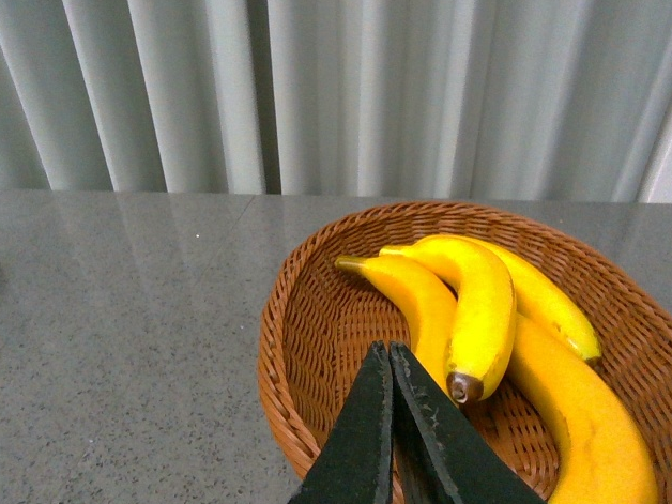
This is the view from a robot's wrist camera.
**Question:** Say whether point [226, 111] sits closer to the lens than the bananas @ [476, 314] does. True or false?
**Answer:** false

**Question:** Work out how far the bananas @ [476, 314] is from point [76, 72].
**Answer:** ~62 centimeters

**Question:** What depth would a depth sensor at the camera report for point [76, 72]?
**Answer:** Close to 59 centimeters.

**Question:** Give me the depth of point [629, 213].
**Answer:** The camera is 58 centimeters from point [629, 213].

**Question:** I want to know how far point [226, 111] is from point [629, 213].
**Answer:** About 58 centimeters, straight-line.

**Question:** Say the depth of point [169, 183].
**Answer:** About 64 centimeters.

